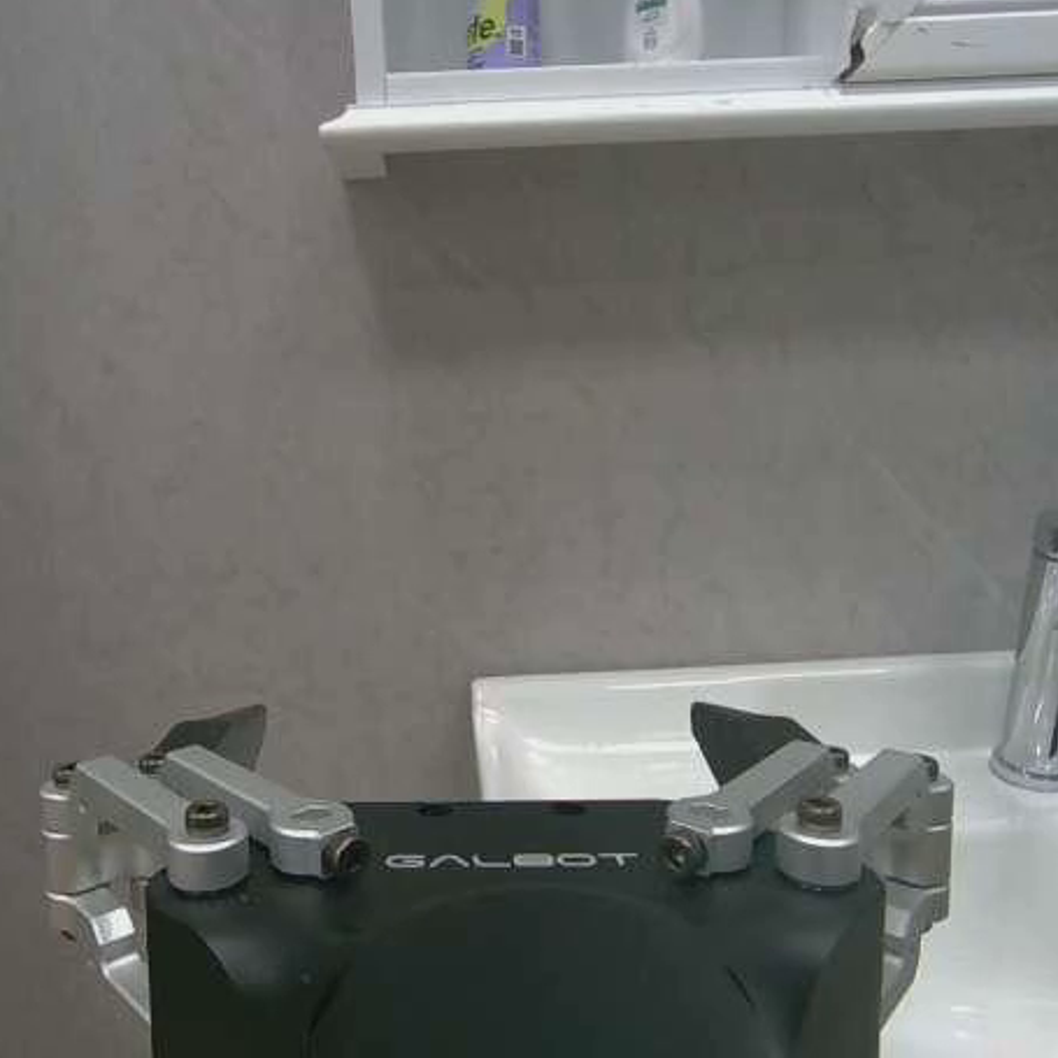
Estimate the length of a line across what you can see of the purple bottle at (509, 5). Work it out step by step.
Real size ≈ 3.9 cm
Opposite edges: (473, 5), (538, 5)
Size in pixels = 538 - 473 = 65 px
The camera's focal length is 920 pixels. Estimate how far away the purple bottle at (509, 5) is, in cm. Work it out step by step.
Distance = focal length · real size / size in pixels = 920 · 3.9 / 65 = 55.2 cm
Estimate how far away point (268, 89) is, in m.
0.617
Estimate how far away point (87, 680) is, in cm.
70.1
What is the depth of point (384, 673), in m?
0.702
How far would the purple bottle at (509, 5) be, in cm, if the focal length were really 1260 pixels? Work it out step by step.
Distance = focal length · real size / size in pixels = 1260 · 3.9 / 65 = 75.6 cm
